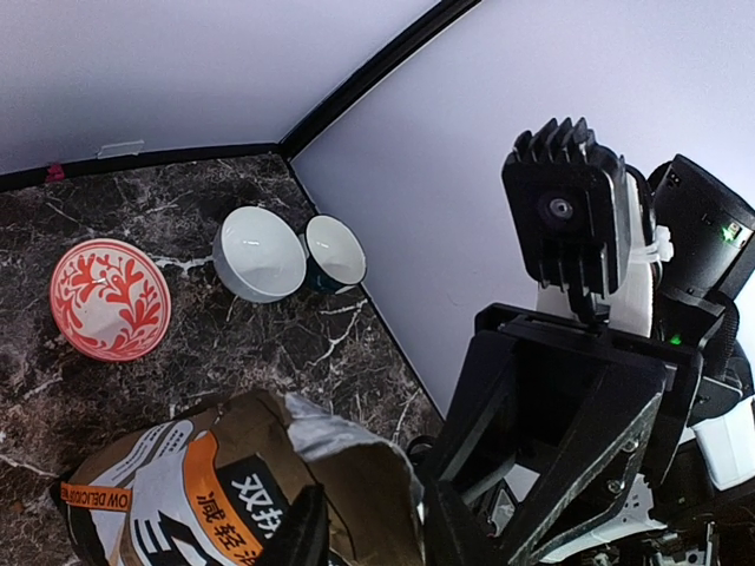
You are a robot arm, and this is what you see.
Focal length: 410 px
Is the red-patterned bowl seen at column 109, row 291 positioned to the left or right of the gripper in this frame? left
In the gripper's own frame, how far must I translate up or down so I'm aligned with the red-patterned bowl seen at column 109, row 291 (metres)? down by 0.056 metres
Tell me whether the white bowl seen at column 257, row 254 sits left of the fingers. yes
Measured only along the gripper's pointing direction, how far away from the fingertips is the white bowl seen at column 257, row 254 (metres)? about 0.398 metres
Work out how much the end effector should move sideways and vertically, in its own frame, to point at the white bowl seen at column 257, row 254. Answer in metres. left by 0.140 metres, then down by 0.077 metres
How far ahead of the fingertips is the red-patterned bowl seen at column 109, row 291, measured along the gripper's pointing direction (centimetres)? about 24.0 centimetres
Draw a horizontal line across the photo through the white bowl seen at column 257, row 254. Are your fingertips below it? yes
